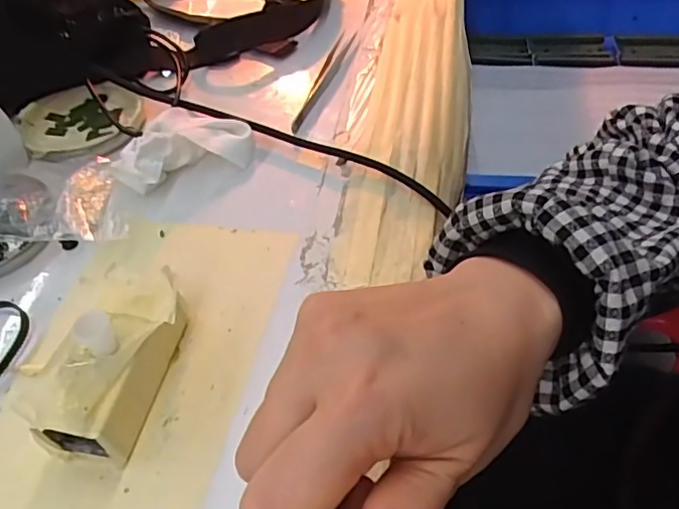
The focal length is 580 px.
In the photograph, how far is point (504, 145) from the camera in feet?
2.16

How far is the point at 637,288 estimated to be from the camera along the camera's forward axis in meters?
0.21

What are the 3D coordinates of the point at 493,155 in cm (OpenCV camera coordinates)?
(17.6, -11.3, 65.6)

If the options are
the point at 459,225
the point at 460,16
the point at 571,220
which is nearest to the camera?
the point at 571,220

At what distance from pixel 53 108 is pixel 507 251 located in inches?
13.56

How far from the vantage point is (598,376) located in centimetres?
21.9

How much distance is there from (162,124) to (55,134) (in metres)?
0.09

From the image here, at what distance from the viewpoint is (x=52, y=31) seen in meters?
0.42

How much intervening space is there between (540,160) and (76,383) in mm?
553

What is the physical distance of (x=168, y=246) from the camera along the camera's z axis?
337 millimetres

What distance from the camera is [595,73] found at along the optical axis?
68.1cm

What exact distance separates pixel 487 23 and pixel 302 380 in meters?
0.67

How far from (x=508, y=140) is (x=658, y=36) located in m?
0.27

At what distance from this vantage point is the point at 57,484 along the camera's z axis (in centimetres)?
25.6

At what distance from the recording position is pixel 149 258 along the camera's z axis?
326 millimetres

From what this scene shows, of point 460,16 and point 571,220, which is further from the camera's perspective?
point 460,16

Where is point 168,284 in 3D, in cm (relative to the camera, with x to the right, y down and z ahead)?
(-8.0, 1.4, 27.8)

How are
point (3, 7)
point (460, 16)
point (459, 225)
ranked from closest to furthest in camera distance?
point (459, 225)
point (3, 7)
point (460, 16)

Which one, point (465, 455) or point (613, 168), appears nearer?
point (465, 455)

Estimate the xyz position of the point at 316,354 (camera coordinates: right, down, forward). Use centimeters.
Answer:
(-0.7, 3.1, 17.8)

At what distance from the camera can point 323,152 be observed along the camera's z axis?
14.65 inches

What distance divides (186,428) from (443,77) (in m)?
0.30

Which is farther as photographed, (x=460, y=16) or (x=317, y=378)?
(x=460, y=16)
